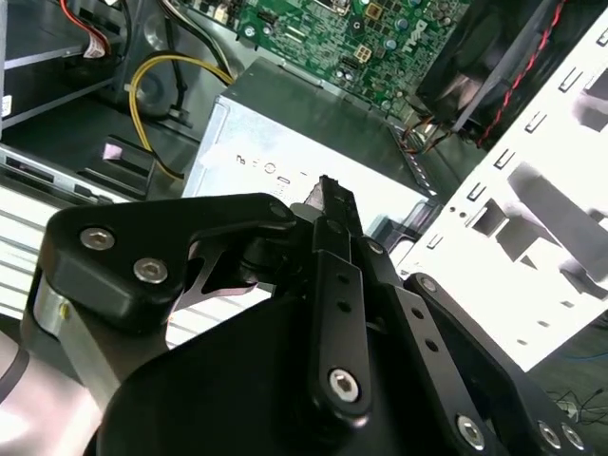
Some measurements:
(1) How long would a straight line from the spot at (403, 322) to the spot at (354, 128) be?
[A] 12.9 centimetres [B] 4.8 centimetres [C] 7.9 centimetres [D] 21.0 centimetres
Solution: [D] 21.0 centimetres
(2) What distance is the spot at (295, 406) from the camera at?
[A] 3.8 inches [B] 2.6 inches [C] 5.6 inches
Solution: [B] 2.6 inches
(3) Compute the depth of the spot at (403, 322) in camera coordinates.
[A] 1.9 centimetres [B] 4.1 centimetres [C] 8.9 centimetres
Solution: [C] 8.9 centimetres
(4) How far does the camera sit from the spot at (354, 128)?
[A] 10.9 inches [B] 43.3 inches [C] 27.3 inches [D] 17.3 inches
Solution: [A] 10.9 inches
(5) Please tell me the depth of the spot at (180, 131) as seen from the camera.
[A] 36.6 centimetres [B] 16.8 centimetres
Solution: [A] 36.6 centimetres
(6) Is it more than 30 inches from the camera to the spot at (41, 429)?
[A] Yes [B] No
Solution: [B] No
